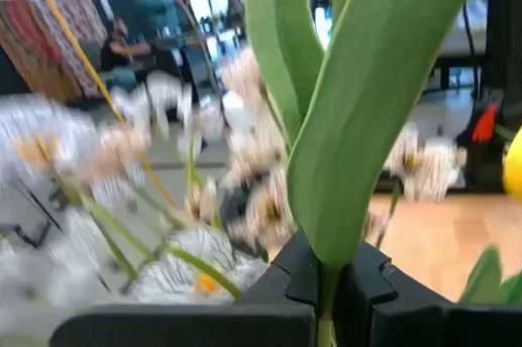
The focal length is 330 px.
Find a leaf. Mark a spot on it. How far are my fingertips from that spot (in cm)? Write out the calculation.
Where the fingertips would meet: pixel (323, 242), depth ≈ 11.0 cm
Leaf: pixel (379, 61), depth ≈ 5.9 cm
Forward = object depth - fingertip depth = 5.9 - 11.0 = -5.1 cm
Right of the fingertips ≈ 0.5 cm
Down from the fingertips ≈ -4.1 cm
Total distance = √(forward² + right² + down²) = √((-5.1)² + 0.5² + (-4.1)²) = 6.6 cm
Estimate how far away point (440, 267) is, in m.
0.452
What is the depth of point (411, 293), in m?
0.061
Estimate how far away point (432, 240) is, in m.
0.502
